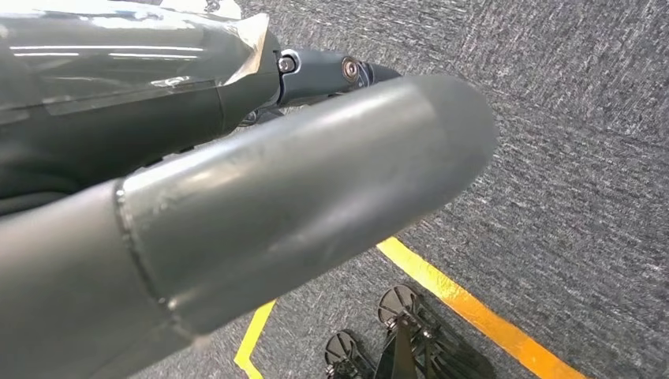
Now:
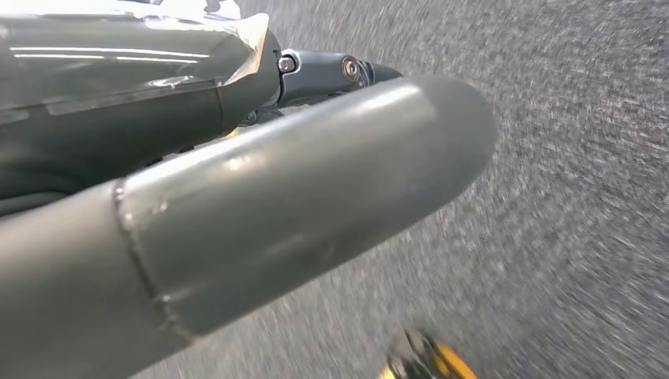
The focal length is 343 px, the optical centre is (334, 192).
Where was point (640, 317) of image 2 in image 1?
[559, 245]
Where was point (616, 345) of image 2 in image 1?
[540, 268]
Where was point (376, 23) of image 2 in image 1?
out of view
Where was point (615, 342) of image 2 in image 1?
[539, 266]
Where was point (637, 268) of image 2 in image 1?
[561, 203]
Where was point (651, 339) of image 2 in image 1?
[566, 262]
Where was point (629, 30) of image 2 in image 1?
out of view
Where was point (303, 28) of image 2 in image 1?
out of view
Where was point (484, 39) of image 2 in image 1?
out of view
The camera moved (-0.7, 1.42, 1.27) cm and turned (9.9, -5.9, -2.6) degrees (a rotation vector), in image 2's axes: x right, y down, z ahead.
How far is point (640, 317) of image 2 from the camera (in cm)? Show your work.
Same point in image 1: (559, 245)
Lens distortion: small
Without the rotation = (559, 245) rotated by (-9.9, 5.9, 2.6) degrees = (622, 328)
Parallax in x = 622 - 640 = -18 px
Pixels from centre = 622 - 334 = 288 px
Depth = (focal length * move right - pixels from centre * move ahead) / parallax = (343 * (-0.7) - 288 * 1.27) / (-18) = (-240.1 - 365.76) / (-18) = -605.86 / (-18) = 33.7 cm
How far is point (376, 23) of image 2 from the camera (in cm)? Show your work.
Same point in image 1: out of view, so can't triangulate
Estimated depth ~ 56.7 cm
